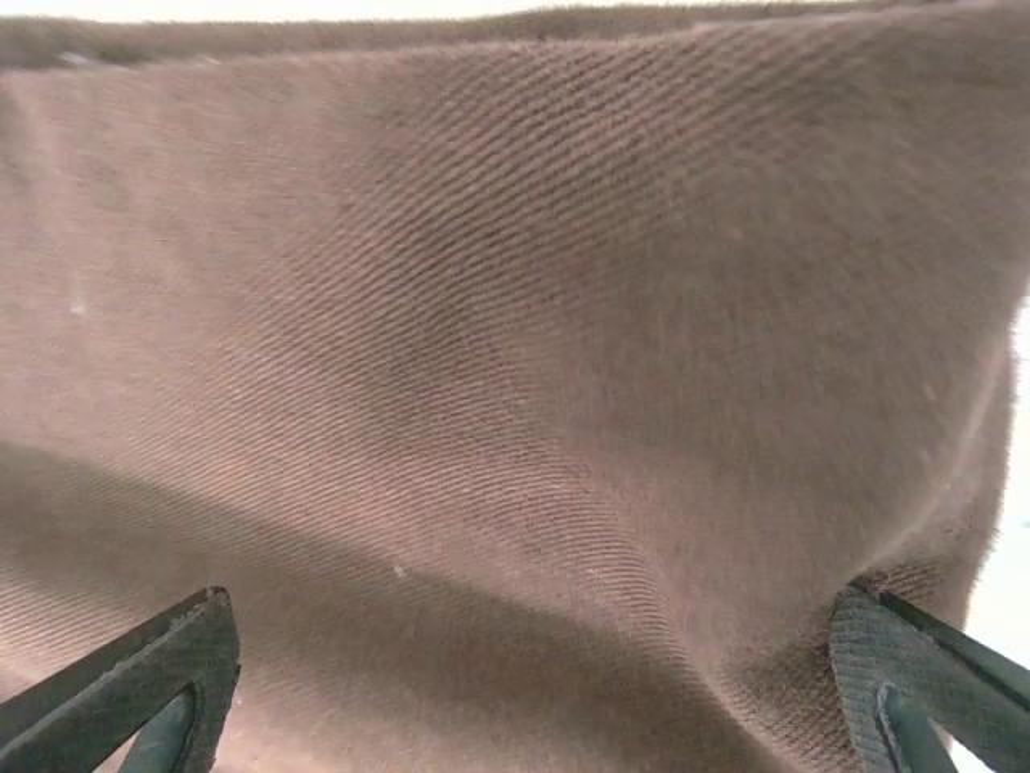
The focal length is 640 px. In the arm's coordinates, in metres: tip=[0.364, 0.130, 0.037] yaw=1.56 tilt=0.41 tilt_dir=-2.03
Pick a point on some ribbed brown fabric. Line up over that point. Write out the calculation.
Ribbed brown fabric: pixel (535, 350)
Where the gripper would land: (573, 554)
Gap right in the image ≈ -0.005 m
Gap up in the image ≈ 0.038 m
Image right, in the arm's axes = (cos(yaw), sin(yaw)) = (cos(1.56), sin(1.56)) = (0.011, 1.000)
Image up, in the arm's axes = (-sin(yaw), cos(yaw)) = (-1.000, 0.011)
Move = gap right · image right + gap up · image up = -0.005 · (0.011, 1.000) + 0.038 · (-1.000, 0.011) = (-0.038, -0.005) m
New position = tip + move = (0.364, 0.130) + (-0.038, -0.005) = (0.326, 0.125) m
Length of the move = √((-0.038)² + (-0.005)²) = 0.038 m
Lined up before moving (within 0.02 m)? 0.038 ≥ 0.02, so no
